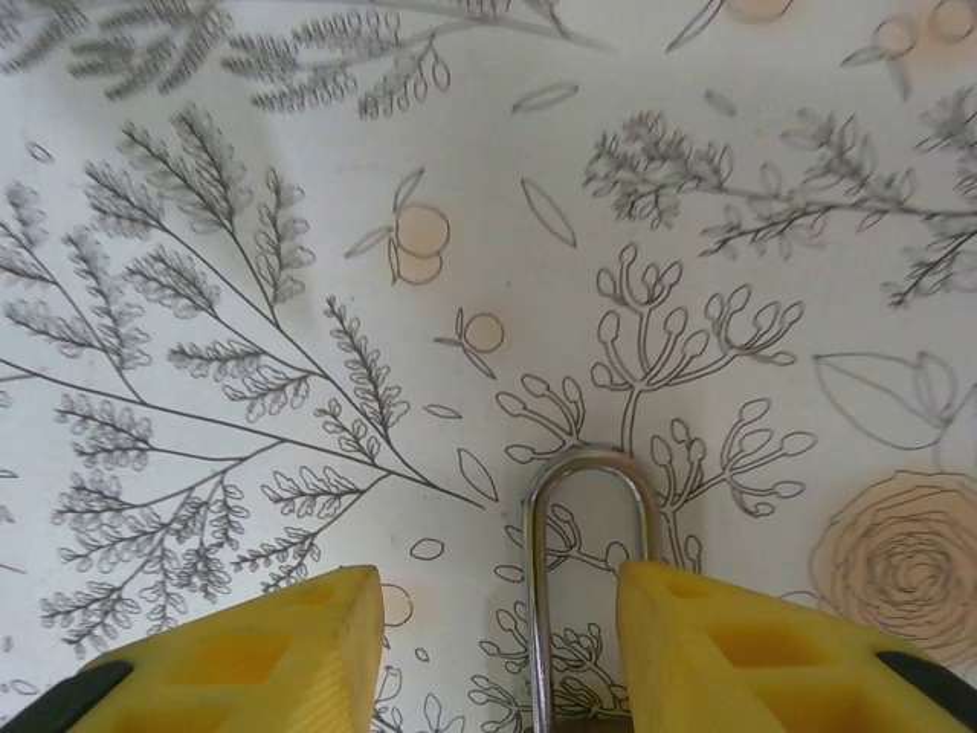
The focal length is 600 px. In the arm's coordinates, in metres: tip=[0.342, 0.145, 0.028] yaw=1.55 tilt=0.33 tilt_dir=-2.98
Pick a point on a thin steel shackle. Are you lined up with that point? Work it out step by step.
Thin steel shackle: at (571, 461)
Where the gripper would land: (505, 549)
Gap right in the picture ≈ 0.012 m
Gap up in the picture ≈ 0.016 m
Picture right, in the arm's axes = (cos(yaw), sin(yaw)) = (cos(1.55), sin(1.55)) = (0.021, 1.000)
Picture up, in the arm's axes = (-sin(yaw), cos(yaw)) = (-1.000, 0.021)
Move = gap right * picture right + gap up * picture up = 0.012 * (0.021, 1.000) + 0.016 * (-1.000, 0.021) = (-0.016, 0.012) m
Target = tip + move = (0.342, 0.145) + (-0.016, 0.012) = (0.326, 0.157) m
Length of the move = sqrt((-0.016)^2 + 0.012^2) = 0.02000 m
Lined up (within 0.02 m)? 0.02000 >= 0.02, so no
